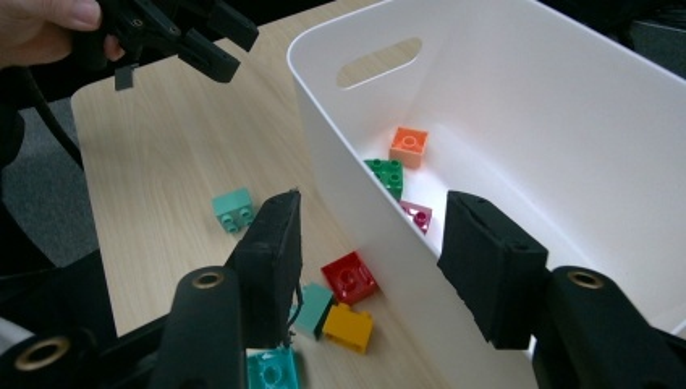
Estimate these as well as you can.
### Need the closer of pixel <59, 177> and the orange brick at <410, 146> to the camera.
the orange brick at <410, 146>

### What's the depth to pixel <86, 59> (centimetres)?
roughly 28.5 cm

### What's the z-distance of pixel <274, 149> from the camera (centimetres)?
roughly 37.3 cm

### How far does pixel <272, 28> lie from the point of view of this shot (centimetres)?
roughly 50.3 cm

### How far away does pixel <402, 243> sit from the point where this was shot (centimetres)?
roughly 17.3 cm

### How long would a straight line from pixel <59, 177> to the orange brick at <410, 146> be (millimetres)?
roughly 1296 mm

